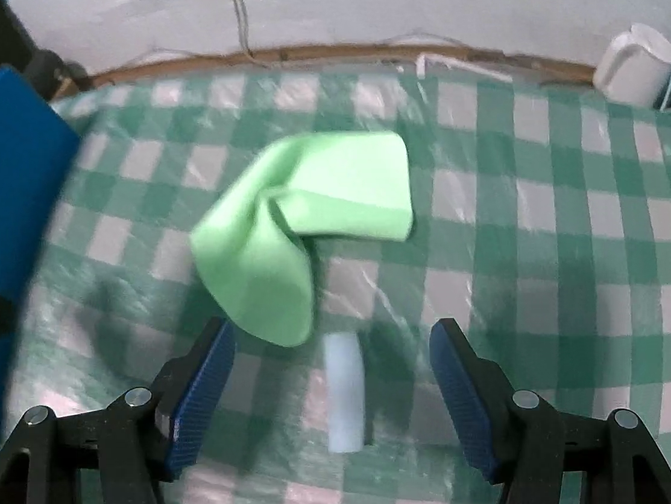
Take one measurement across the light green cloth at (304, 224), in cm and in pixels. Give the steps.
Physical size ~ 16.4 cm
Edge pixels: (222, 308), (394, 133)
Size in the image = sqrt((394 - 222)**2 + (308 - 133)**2) = 245 px
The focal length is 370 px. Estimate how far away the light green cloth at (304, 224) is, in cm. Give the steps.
Distance = focal length * physical size / size in the image = 370 * 16.4 / 245 = 24.8 cm
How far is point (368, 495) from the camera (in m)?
0.166
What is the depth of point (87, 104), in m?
0.302
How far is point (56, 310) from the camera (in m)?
0.215
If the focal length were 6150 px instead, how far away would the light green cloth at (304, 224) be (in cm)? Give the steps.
Distance = focal length * physical size / size in the image = 6150 * 16.4 / 245 = 411.7 cm
